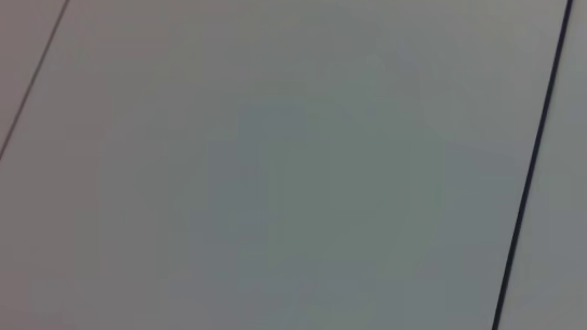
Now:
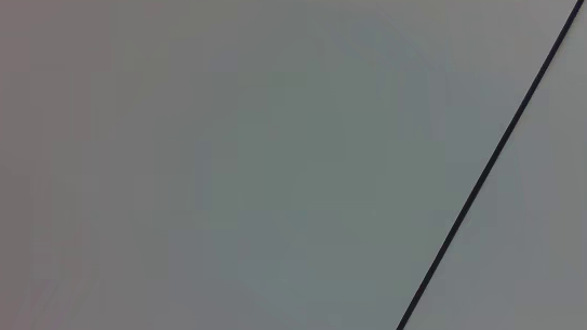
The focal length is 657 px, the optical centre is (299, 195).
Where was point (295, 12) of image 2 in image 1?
[294, 128]
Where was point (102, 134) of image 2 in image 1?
[142, 287]
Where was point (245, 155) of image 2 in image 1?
[281, 274]
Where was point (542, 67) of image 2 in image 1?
[539, 123]
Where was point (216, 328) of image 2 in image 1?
out of view
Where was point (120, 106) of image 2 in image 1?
[153, 256]
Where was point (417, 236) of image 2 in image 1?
[466, 314]
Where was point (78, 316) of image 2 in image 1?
out of view
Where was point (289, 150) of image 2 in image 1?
[321, 259]
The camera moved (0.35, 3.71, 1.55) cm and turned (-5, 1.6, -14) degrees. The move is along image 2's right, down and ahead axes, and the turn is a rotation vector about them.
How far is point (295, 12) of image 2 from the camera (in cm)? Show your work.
Match in image 1: (294, 128)
Lens distortion: small
With the camera's turn undone = (294, 128) rotated by (5, -1.6, 14) degrees = (299, 68)
Shift in y = 68 - 12 = 56 px
Pixels from centre = 68 - 195 = -127 px
Depth = (focal length * move down - pixels from centre * move ahead) / shift = (657 * 3.71 - (-127) * 1.55) / 56 = (2437.47 - (-196.85)) / 56 = 2634.32 / 56 = 47.0 cm
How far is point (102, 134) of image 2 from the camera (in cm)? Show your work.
Match in image 1: (142, 287)
Lens distortion: small
With the camera's turn undone = (142, 287) rotated by (5, -1.6, 14) degrees = (113, 187)
Shift in y = 187 - 134 = 53 px
Pixels from centre = 187 - 195 = -8 px
Depth = (focal length * move down - pixels from centre * move ahead) / shift = (657 * 3.71 - (-8) * 1.55) / 53 = (2437.47 - (-12.4)) / 53 = 2449.87 / 53 = 46.2 cm
